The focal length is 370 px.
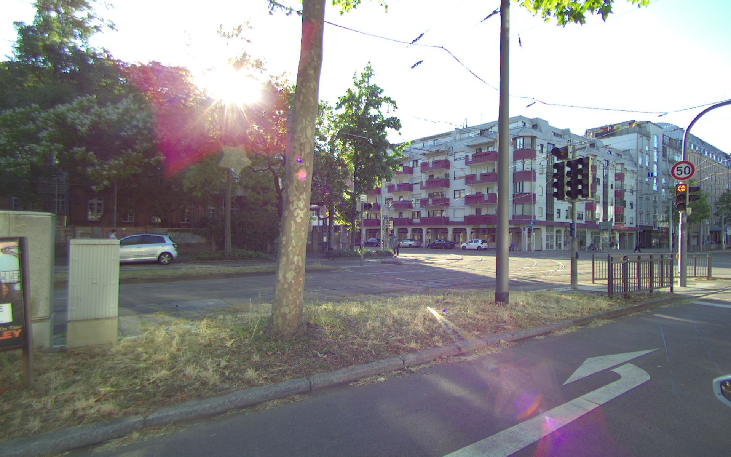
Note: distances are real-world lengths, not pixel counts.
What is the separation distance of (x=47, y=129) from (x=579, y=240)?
63360 mm

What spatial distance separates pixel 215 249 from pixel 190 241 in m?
4.16

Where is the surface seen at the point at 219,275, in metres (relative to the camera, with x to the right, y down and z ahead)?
(-5.26, 1.50, 13.23)

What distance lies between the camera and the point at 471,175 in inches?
2079

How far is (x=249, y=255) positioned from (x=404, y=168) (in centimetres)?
4310

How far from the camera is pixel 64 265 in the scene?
13.3 ft

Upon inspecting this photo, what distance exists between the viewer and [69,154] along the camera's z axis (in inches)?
881

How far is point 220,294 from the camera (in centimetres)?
943

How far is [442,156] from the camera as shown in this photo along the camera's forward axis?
58632 millimetres

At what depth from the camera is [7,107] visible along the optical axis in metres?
18.9

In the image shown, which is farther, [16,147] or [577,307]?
[16,147]

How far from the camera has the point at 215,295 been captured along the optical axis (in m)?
9.19

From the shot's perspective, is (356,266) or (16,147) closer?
(356,266)

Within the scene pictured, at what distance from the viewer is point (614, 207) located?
65.0 metres

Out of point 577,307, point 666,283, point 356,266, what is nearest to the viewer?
point 577,307

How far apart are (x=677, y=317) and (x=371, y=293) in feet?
19.5

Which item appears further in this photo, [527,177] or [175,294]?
[527,177]

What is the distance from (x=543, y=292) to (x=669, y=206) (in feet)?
194

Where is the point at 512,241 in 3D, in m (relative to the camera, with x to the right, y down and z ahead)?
(19.12, 1.26, 49.78)

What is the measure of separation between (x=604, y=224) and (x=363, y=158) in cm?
4467

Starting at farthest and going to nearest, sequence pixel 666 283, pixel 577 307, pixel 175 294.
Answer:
pixel 666 283, pixel 175 294, pixel 577 307

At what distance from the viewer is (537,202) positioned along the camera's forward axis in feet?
168

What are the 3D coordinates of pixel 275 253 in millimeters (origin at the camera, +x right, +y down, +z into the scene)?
(-1126, 262, 4553)
